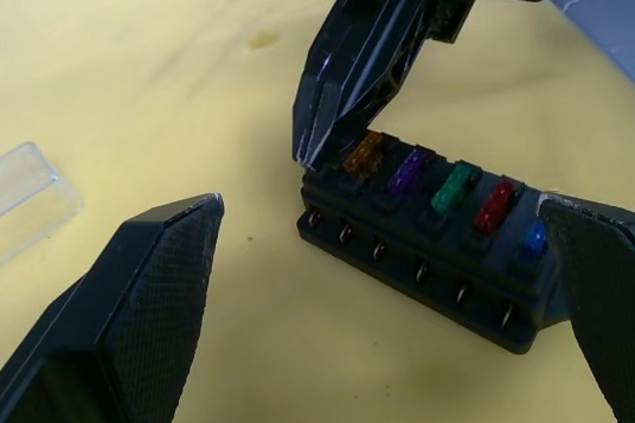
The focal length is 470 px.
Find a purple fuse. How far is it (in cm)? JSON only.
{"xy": [403, 181], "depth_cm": 15.6}
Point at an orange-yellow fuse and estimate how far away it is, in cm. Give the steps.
Pixel: (364, 160)
Endpoints: (352, 175), (381, 139)
Span in the image = sqrt((381 - 352)^2 + (175 - 139)^2) = 46 px
Physical span: about 1.7 cm
Distance from the camera = focal length * physical span / span in the image = 470 * 1.7 / 46 = 17.4 cm
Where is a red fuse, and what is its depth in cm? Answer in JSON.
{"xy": [493, 213], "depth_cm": 14.5}
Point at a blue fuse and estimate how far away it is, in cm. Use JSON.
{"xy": [534, 244], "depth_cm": 13.6}
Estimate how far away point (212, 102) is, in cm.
24.8
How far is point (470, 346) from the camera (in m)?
0.149
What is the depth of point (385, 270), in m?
0.162
